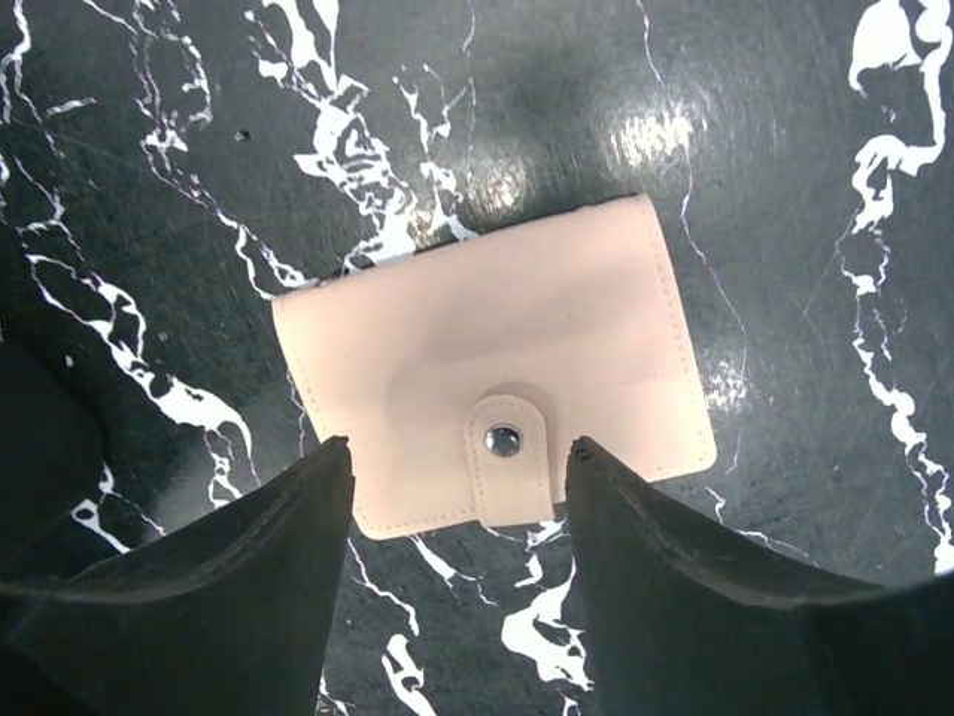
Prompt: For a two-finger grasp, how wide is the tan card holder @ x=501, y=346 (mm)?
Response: 103 millimeters

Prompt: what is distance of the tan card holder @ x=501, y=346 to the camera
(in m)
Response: 0.172 meters

